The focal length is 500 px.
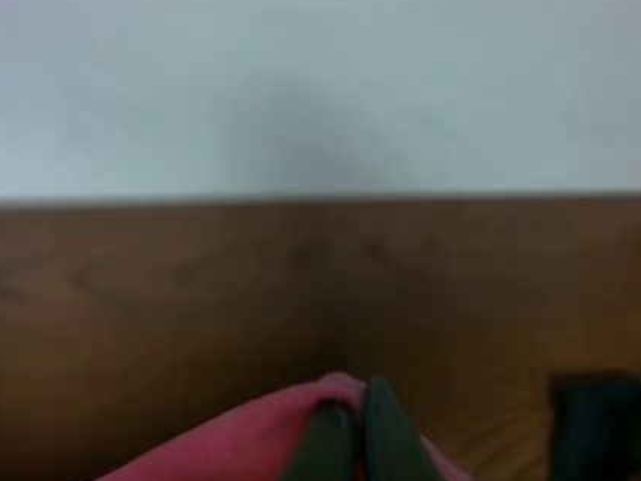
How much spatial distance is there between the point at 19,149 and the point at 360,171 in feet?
1.22

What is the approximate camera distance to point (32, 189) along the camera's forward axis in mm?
593

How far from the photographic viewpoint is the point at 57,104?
1.619 feet

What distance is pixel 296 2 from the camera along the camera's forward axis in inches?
16.55

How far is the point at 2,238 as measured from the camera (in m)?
0.58

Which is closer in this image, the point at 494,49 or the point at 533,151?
the point at 494,49

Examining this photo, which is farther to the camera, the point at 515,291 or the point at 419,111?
the point at 515,291

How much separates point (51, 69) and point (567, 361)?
607 mm

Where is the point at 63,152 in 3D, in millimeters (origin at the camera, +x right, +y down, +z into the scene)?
(-275, -94, 548)

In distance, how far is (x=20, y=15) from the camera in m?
0.42

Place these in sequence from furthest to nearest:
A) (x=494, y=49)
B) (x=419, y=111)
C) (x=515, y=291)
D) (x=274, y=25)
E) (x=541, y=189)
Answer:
(x=541, y=189) → (x=515, y=291) → (x=419, y=111) → (x=494, y=49) → (x=274, y=25)

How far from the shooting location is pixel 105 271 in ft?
1.87

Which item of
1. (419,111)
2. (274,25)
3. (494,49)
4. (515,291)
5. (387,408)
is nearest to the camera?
(387,408)

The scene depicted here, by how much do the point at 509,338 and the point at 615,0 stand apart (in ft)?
1.19

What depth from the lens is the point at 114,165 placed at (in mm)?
569

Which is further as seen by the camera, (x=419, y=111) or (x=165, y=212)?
(x=165, y=212)

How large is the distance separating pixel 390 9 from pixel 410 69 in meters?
0.07

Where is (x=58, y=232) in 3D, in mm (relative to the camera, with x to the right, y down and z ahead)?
(-302, -10, 593)

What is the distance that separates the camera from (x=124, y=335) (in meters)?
0.53

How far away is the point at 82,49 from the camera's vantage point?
1.463 ft

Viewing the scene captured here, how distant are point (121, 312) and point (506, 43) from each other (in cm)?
48.4

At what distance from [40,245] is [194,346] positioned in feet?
0.72

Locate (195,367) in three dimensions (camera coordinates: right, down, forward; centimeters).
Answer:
(-12.6, 13.0, 51.5)
